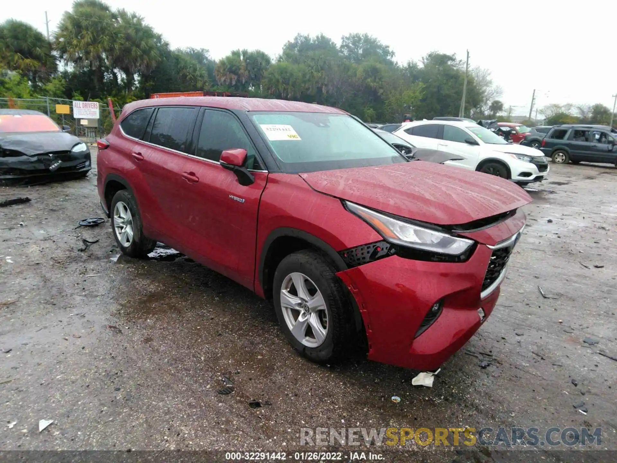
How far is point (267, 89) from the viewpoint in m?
53.8

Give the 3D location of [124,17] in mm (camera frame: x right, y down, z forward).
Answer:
(-14229, -16537, 32375)

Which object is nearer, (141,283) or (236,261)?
(236,261)

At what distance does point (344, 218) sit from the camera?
2568 mm

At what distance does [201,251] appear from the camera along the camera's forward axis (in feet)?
12.1

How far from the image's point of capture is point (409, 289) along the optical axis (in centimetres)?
233

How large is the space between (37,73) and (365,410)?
125ft

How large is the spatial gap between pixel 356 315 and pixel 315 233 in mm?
574

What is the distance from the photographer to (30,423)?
2375 millimetres

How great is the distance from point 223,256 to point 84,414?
4.82 ft

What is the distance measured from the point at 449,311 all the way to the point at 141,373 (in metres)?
2.06

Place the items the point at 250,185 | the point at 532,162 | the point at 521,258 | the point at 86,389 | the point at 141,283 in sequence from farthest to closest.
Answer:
the point at 532,162, the point at 521,258, the point at 141,283, the point at 250,185, the point at 86,389

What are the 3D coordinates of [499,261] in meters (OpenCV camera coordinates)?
(1.24, 0.19, 2.72)

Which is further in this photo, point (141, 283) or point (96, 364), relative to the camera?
point (141, 283)

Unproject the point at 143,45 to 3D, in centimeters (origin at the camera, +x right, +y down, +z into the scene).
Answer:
(-1296, -1457, 3288)

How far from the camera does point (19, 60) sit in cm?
3072

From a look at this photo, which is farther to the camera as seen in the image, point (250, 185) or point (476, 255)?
point (250, 185)

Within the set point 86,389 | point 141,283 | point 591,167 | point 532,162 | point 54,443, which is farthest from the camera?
point 591,167

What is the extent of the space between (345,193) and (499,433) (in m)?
1.67

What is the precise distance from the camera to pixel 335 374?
2896mm

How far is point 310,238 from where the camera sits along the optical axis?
8.90 ft

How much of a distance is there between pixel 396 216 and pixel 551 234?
5.62 m

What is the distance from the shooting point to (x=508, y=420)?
2.52 metres
